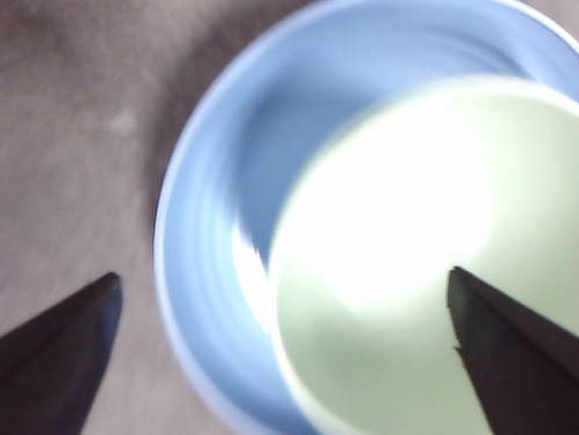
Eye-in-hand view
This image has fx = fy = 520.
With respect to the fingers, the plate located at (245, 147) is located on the left.
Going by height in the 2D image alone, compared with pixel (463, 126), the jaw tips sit lower.
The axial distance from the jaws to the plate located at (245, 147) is 8.9 cm.
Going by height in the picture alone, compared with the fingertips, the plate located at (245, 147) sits higher.
